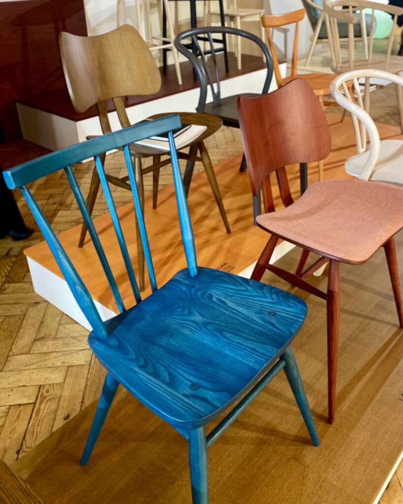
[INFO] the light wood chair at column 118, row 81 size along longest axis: 68 cm
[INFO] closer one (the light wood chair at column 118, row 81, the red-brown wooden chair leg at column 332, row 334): The red-brown wooden chair leg
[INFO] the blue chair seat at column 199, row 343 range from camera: 157 cm
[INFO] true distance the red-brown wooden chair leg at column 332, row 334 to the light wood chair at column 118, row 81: 98 cm
